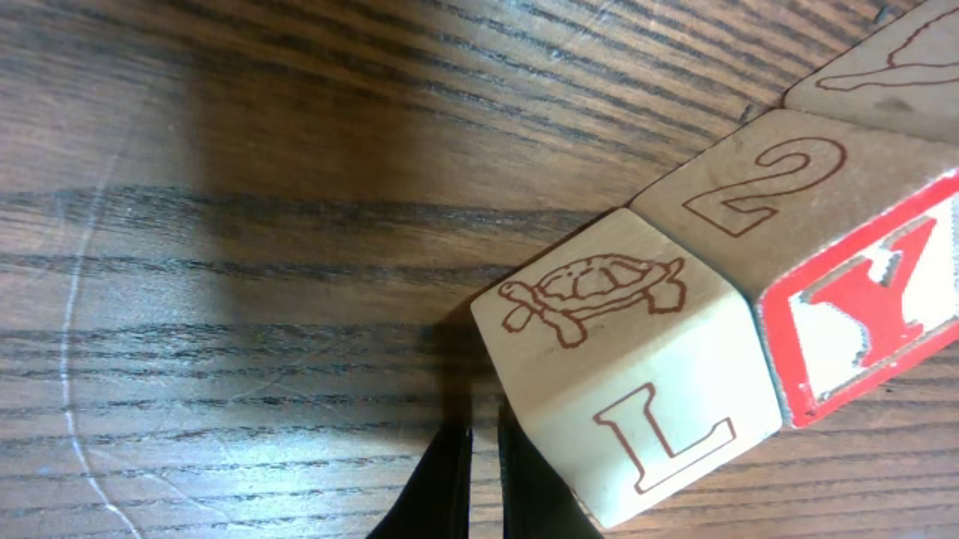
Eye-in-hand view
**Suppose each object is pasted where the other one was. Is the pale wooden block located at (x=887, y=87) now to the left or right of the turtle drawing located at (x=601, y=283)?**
Left

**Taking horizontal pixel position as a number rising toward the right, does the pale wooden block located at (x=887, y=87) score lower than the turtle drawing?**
No

